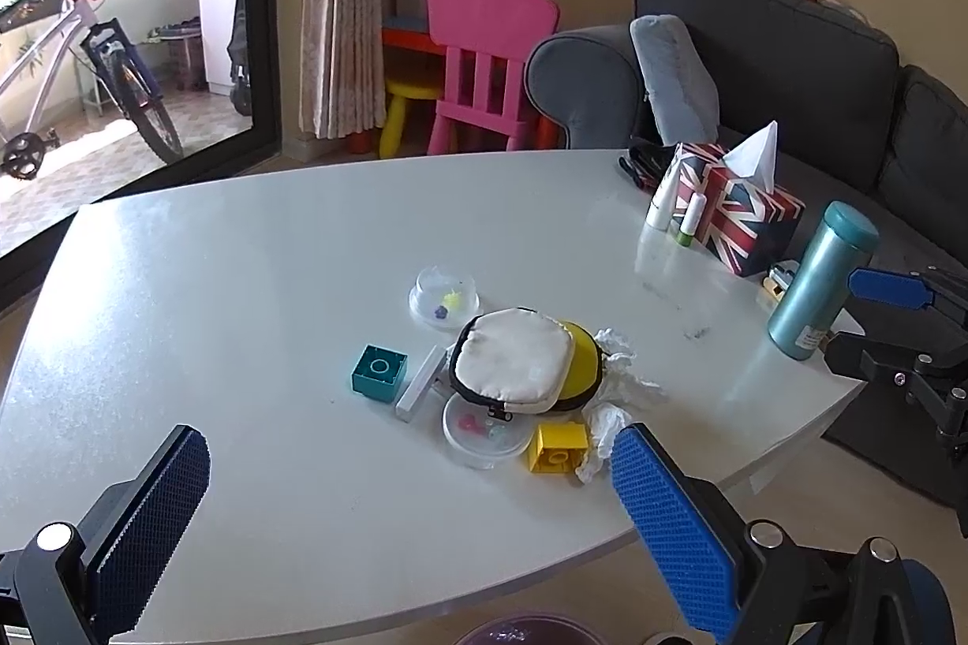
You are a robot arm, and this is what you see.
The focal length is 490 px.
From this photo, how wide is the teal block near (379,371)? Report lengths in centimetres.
Approximately 3.6 centimetres.
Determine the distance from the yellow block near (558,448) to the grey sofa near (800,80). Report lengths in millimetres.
Around 1229 millimetres, point to point.
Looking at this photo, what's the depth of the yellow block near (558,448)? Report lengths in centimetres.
Approximately 29.1 centimetres.
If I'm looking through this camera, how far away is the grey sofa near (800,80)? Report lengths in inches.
About 33.1 inches from the camera.
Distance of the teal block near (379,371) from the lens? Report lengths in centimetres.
Approximately 34.9 centimetres.
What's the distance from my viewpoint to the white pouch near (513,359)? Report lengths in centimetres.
Close to 32.3 centimetres.
